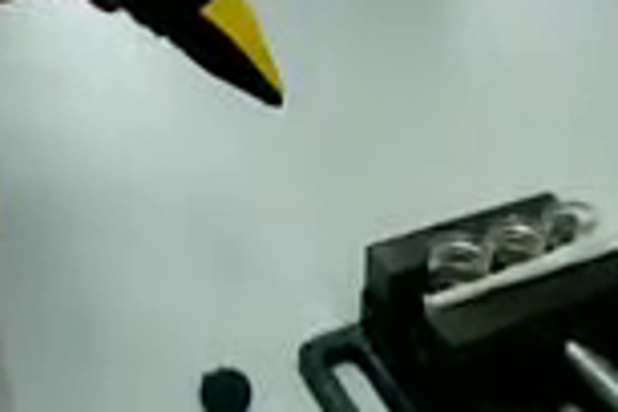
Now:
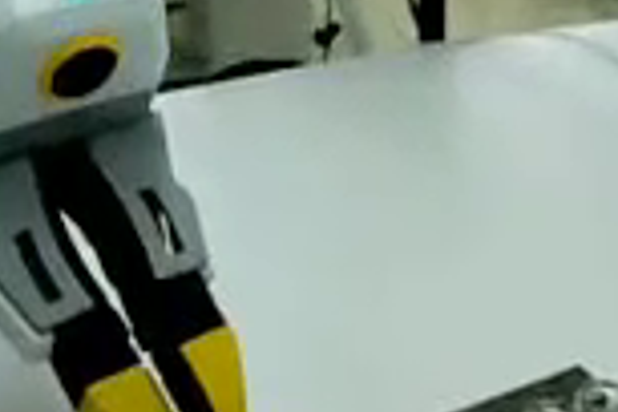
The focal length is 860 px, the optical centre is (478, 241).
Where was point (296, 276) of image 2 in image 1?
[272, 124]
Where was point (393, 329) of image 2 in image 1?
[366, 170]
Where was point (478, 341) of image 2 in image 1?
[451, 182]
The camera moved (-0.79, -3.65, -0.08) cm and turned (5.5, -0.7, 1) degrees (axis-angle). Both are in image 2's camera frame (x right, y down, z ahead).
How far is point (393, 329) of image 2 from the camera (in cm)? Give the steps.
In image 1: (366, 170)
Lens distortion: small
Corrected for the turn = (366, 170) rotated by (-5.5, 0.7, -1) degrees = (377, 255)
Disparity in y = 255 − 329 = -74 px
Pixels from centre = 255 − 241 = 14 px
Depth = (focal length × move down − pixels from centre × move ahead) / disparity = (860 × (-3.65) − 14 × (-0.08)) / (-74) = (-3139 − (-1.12)) / (-74) = -3137.88 / (-74) = 42.4 cm
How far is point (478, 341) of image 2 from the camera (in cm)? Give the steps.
In image 1: (451, 182)
Lens distortion: small
Corrected for the turn = (451, 182) rotated by (-5.5, 0.7, -1) degrees = (461, 265)
Disparity in y = 265 − 341 = -76 px
Pixels from centre = 265 − 241 = 24 px
Depth = (focal length × move down − pixels from centre × move ahead) / disparity = (860 × (-3.65) − 24 × (-0.08)) / (-76) = (-3139 − (-1.92)) / (-76) = -3137.08 / (-76) = 41.3 cm
